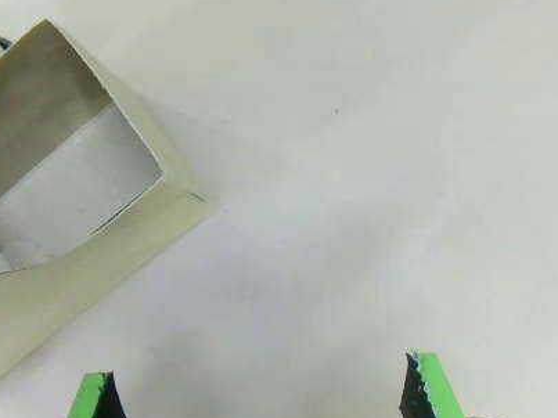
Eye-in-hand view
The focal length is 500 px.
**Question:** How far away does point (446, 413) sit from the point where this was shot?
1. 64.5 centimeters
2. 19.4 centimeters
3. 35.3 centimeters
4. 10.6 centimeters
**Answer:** 4

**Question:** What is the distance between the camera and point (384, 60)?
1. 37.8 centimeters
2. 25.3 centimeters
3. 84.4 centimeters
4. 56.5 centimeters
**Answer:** 2

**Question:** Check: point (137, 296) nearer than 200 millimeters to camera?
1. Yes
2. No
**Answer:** 2

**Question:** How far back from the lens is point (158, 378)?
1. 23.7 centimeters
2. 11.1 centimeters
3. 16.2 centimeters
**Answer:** 1

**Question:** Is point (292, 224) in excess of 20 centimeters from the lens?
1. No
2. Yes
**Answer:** 2

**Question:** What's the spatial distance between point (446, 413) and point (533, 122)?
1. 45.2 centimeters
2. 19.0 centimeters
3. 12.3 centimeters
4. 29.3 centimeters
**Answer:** 2

